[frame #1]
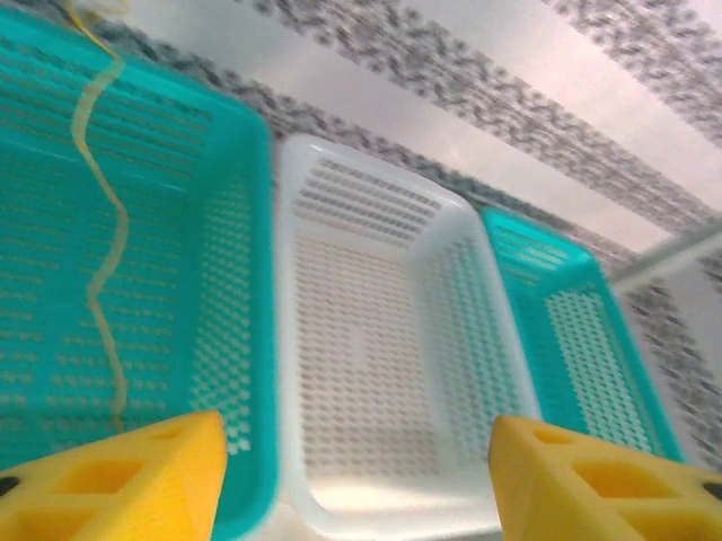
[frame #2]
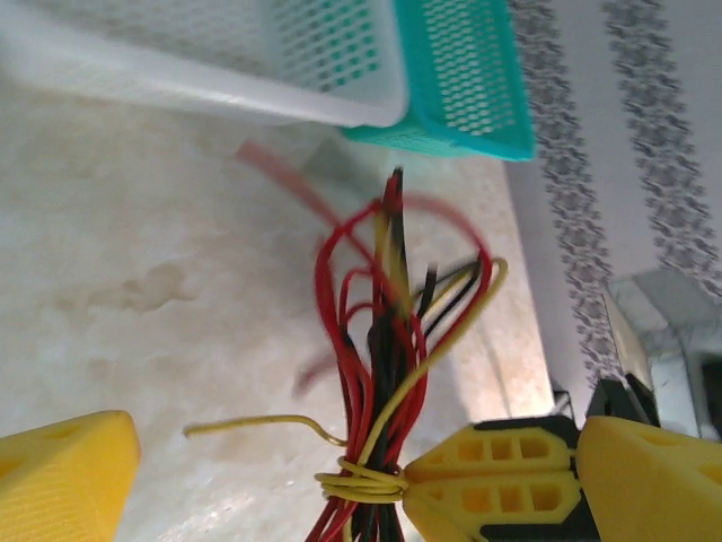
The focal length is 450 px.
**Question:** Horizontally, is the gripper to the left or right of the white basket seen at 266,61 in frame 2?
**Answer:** right

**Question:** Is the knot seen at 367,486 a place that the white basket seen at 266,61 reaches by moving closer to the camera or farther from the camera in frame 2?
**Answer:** closer

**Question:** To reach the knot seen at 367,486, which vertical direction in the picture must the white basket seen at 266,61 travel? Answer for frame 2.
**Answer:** down

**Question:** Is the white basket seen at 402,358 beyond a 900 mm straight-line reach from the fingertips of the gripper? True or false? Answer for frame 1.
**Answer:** false

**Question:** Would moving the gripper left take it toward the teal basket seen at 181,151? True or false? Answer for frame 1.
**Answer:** true

